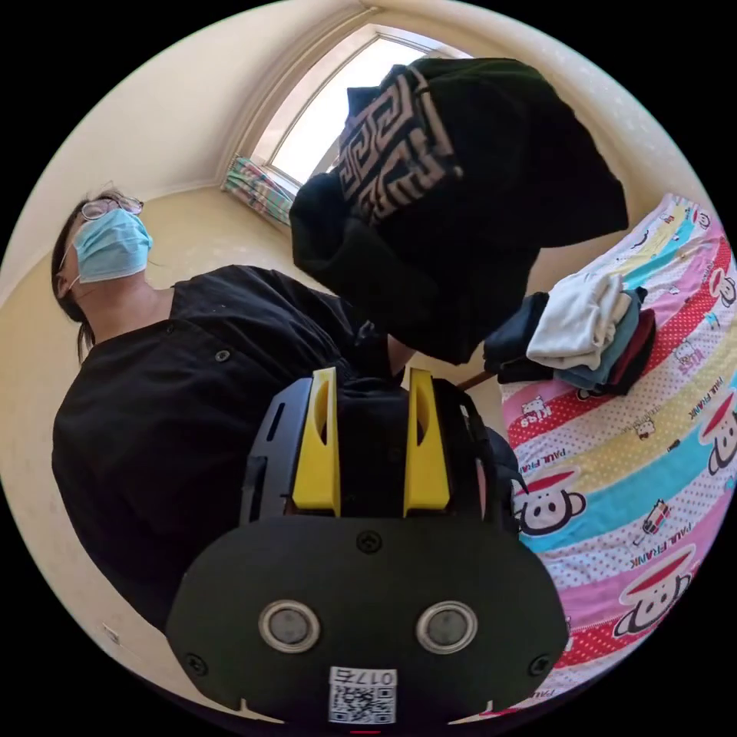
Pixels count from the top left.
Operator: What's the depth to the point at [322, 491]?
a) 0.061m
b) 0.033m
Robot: a
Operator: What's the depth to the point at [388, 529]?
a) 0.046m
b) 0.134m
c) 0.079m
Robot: a
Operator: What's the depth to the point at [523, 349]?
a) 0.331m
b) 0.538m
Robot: b
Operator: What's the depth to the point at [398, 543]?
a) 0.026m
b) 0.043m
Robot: b
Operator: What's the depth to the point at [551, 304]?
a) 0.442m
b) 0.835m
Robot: a
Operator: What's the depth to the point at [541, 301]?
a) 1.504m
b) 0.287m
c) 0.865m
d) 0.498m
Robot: d
